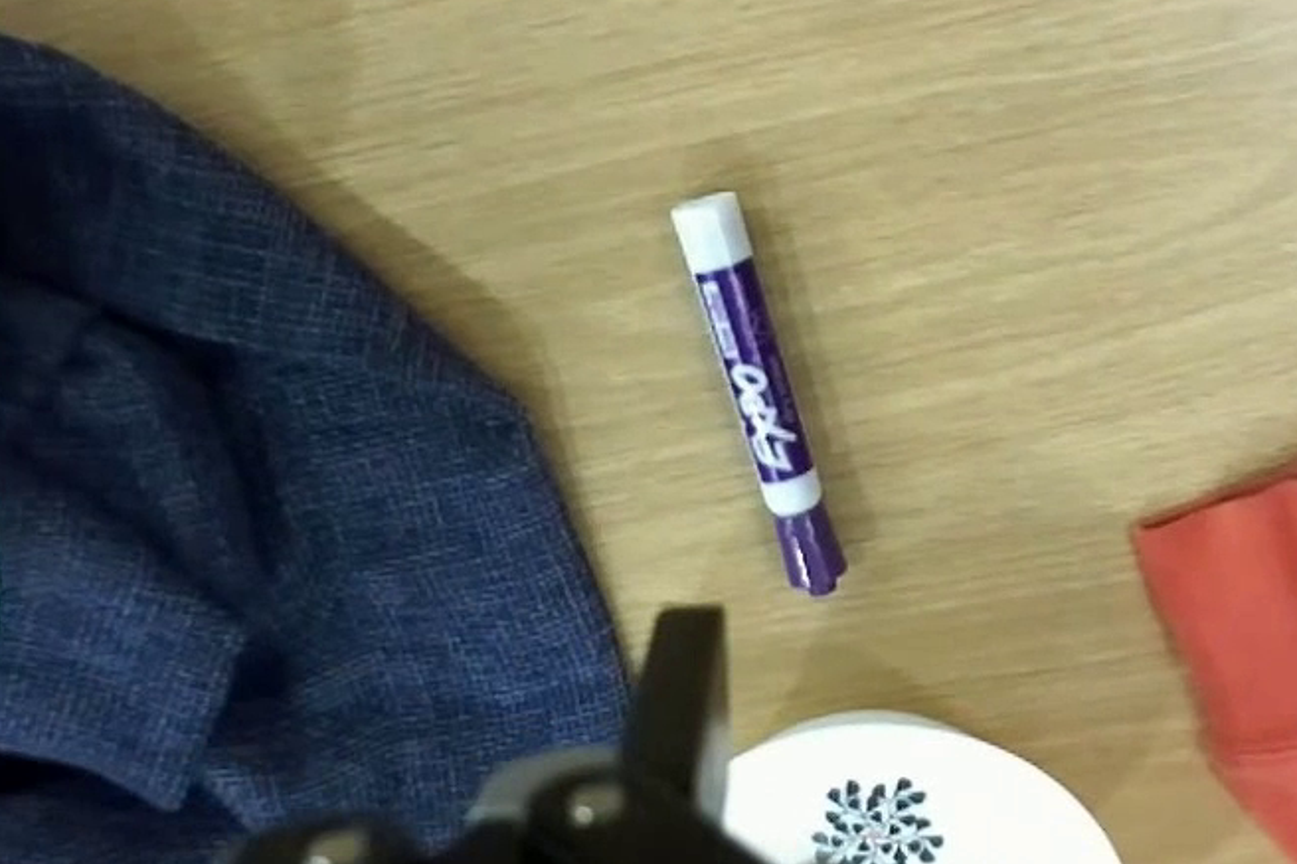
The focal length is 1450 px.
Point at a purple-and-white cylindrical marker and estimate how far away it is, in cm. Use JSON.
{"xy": [710, 228], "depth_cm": 39.0}
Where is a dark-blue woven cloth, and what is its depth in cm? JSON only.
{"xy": [305, 627], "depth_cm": 44.7}
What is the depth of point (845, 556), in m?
0.441
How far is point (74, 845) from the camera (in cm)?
42.8
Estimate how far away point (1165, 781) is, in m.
0.466
